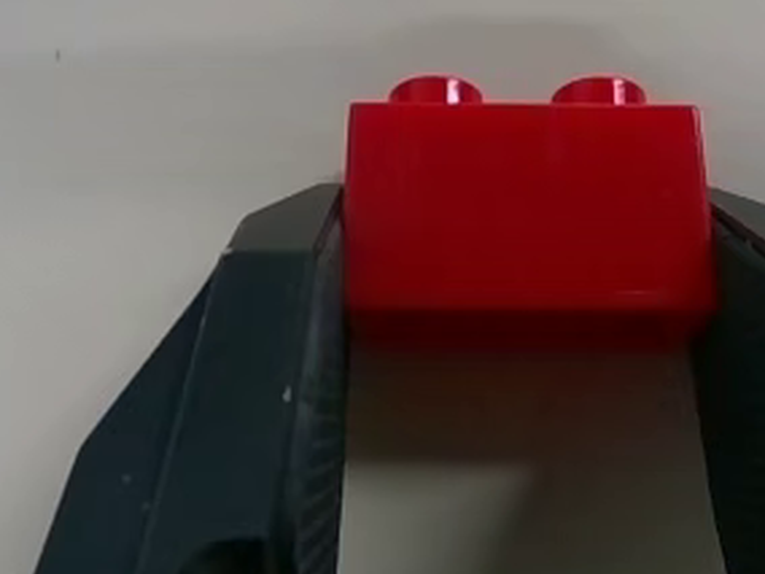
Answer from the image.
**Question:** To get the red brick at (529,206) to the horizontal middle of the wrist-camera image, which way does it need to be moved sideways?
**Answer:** left

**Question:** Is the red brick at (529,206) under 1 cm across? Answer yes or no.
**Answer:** no

